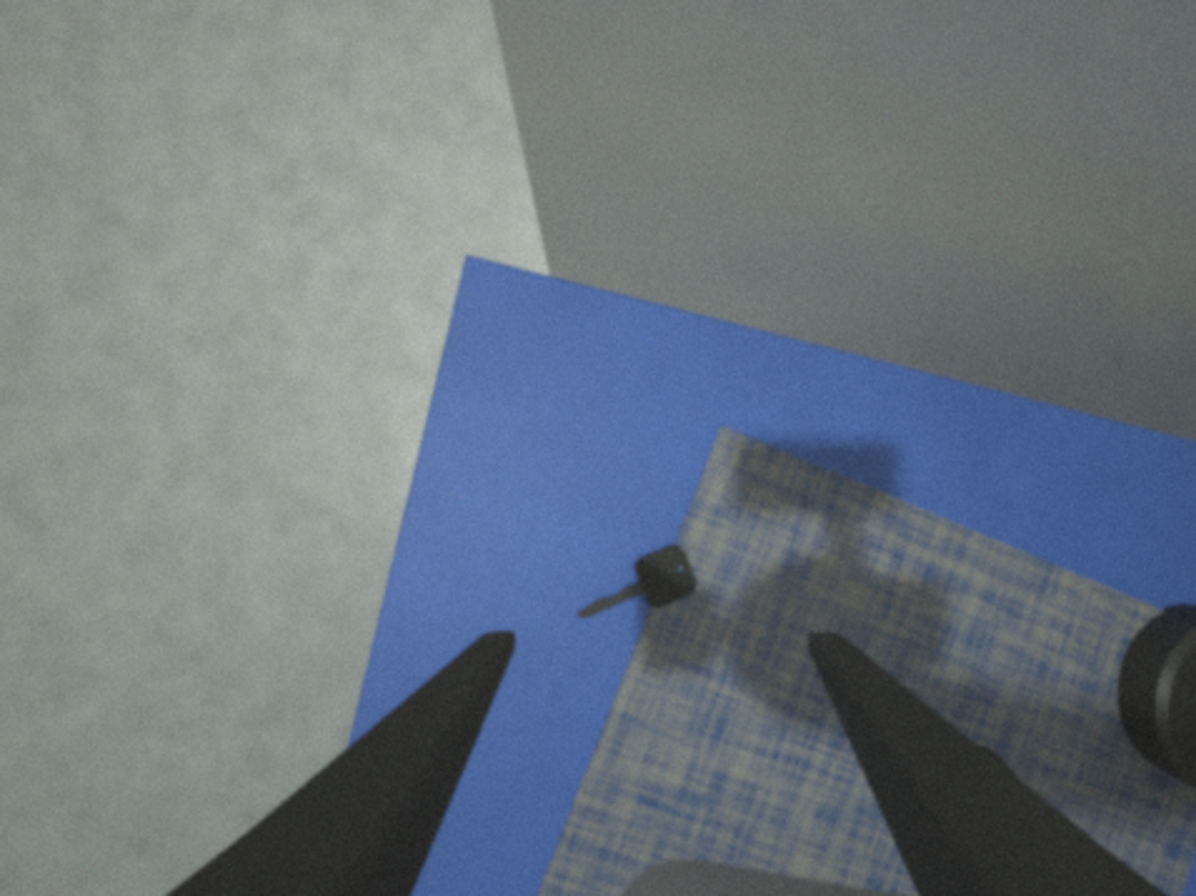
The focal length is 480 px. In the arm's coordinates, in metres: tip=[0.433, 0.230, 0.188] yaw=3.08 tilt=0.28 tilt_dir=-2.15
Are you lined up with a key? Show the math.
Key: at (651, 581)
Going straight down, the gripper lands at: (625, 553)
Gap right in the picture ≈ 0.012 m
Gap up in the picture ≈ -0.012 m
Picture right, in the arm's axes = (cos(yaw), sin(yaw)) = (cos(3.08), sin(3.08)) = (-0.998, 0.062)
Picture up, in the arm's axes = (-sin(yaw), cos(yaw)) = (-0.062, -0.998)
Move = gap right × picture right + gap up × picture up = 0.012 × (-0.998, 0.062) + (-0.012) × (-0.062, -0.998) = (-0.011, 0.013) m
New position = tip + move = (0.433, 0.230) + (-0.011, 0.013) = (0.422, 0.243) m
Length of the move = √((-0.011)² + 0.013²) = 0.017 m
Lined up (within 0.02 m)? 0.017 < 0.02, so yes
